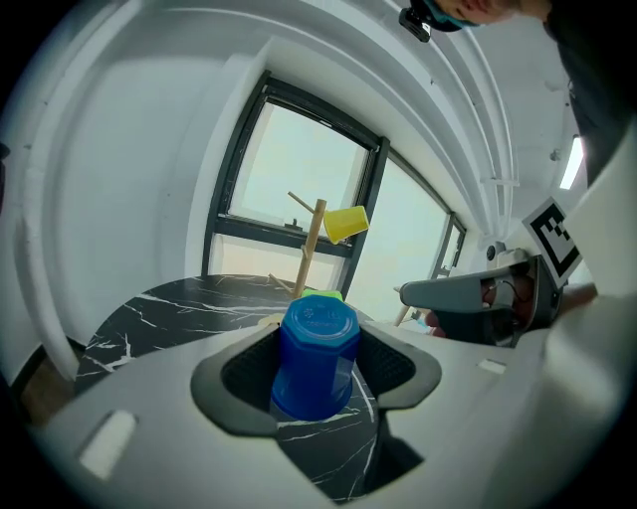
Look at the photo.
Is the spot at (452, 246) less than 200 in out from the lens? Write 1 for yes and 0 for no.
1
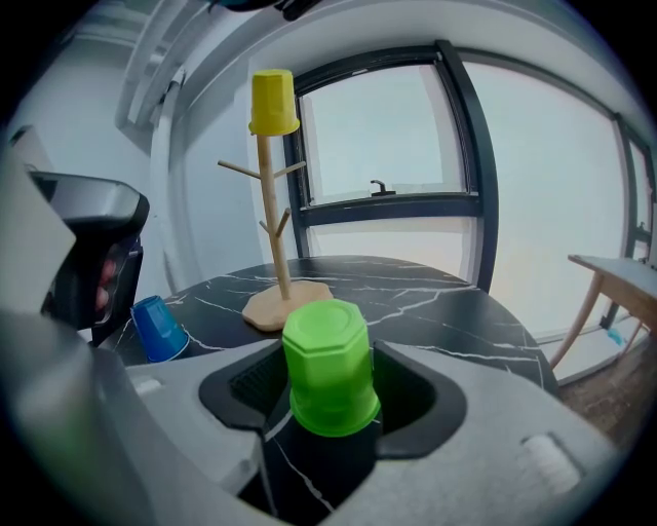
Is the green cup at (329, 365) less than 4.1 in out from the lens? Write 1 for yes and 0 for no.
1
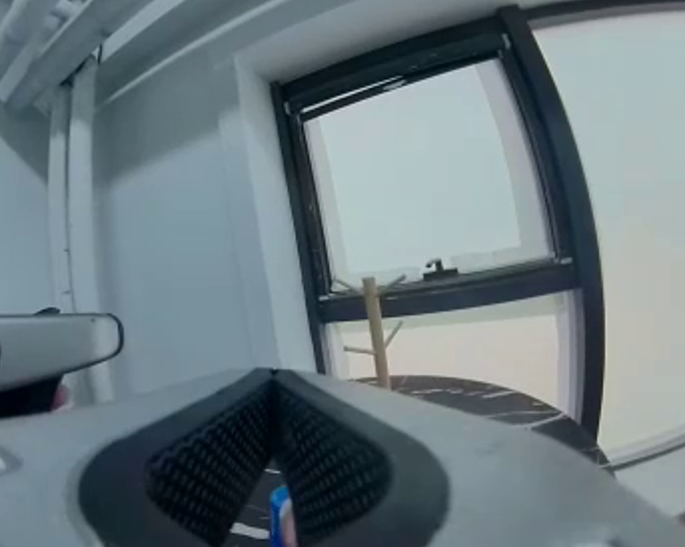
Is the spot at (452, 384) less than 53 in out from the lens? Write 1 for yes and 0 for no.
1
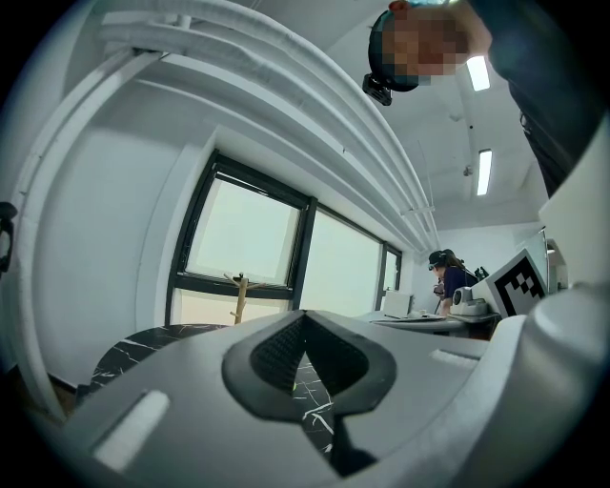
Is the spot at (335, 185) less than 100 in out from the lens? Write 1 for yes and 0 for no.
1
